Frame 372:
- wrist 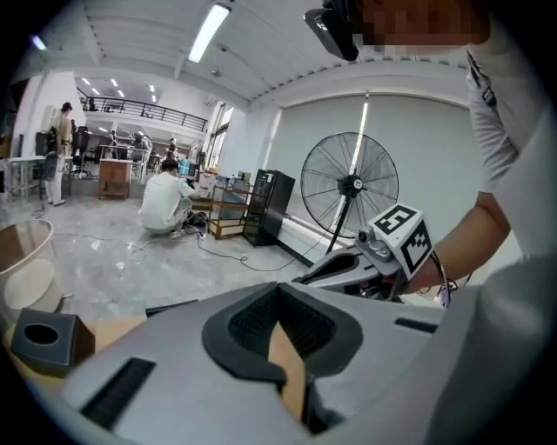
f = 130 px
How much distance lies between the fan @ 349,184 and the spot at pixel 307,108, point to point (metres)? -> 2.10
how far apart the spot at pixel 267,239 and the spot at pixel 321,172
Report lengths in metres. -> 1.27
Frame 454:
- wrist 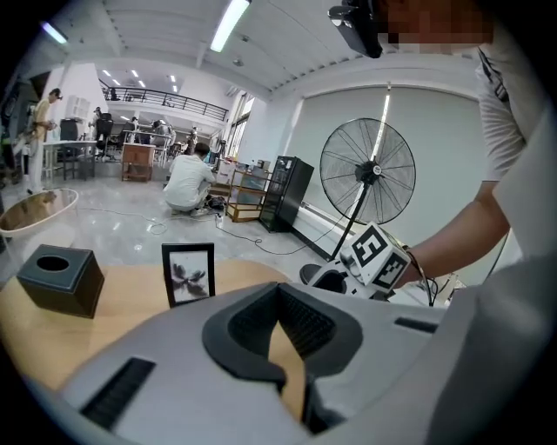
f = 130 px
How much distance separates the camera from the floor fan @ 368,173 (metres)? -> 0.81
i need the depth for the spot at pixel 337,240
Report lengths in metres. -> 1.51
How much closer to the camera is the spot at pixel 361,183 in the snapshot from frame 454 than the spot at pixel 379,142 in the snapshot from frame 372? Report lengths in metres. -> 0.35
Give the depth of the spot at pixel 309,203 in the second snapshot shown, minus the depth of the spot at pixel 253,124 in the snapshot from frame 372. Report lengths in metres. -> -0.69
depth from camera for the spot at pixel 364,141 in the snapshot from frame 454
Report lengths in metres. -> 0.76
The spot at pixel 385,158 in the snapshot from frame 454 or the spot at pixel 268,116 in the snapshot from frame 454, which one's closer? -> spot at pixel 385,158 in the snapshot from frame 454
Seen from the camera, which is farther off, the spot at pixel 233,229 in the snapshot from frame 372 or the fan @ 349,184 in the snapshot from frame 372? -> spot at pixel 233,229 in the snapshot from frame 372
